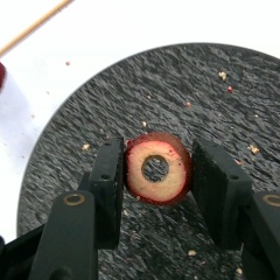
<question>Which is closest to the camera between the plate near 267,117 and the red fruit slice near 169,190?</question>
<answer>red fruit slice</answer>
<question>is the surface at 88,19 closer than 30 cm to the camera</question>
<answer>yes</answer>
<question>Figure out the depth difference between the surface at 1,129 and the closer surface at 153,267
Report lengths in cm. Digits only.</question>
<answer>7.1</answer>
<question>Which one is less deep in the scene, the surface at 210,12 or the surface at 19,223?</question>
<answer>surface at 19,223</answer>
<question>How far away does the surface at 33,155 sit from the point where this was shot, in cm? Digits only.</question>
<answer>17.5</answer>
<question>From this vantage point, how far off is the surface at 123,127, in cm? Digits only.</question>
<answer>17.8</answer>
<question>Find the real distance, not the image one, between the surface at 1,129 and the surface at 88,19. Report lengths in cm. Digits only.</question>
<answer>12.9</answer>
